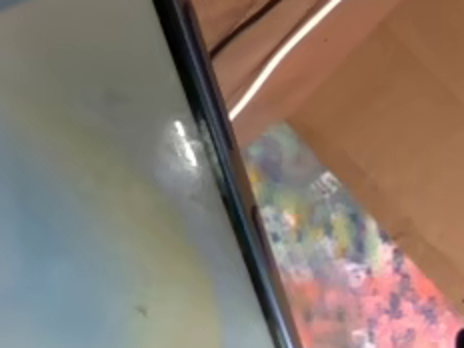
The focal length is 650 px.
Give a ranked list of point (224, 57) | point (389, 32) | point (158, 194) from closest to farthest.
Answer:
point (158, 194)
point (224, 57)
point (389, 32)

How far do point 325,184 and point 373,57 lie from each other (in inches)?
8.60

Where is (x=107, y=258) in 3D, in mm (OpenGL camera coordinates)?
(-17, -12, -91)

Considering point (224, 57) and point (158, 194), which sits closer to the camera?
point (158, 194)

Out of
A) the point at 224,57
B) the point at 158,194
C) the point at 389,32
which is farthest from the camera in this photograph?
the point at 389,32

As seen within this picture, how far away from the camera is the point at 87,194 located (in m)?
0.084

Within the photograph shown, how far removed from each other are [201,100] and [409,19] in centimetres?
84.6

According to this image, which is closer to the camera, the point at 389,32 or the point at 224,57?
the point at 224,57

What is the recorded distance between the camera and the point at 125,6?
0.069m

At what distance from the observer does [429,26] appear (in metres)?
0.855

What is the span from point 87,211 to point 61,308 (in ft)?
0.065

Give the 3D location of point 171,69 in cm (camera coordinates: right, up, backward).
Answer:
(-0.7, 1.2, -7.3)

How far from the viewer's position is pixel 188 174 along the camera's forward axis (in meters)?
0.081

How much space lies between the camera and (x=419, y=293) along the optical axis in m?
1.009

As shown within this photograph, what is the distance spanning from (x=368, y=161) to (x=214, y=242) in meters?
0.907

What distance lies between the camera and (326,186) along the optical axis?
1.021 metres

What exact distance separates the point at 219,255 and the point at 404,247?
94.4 centimetres

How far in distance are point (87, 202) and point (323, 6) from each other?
1.394 feet

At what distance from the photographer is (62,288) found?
0.094m

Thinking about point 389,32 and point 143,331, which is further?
point 389,32

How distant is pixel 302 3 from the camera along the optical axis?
42.6 centimetres

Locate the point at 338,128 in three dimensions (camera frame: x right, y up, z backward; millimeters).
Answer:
(157, 68, -976)

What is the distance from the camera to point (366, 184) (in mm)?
984
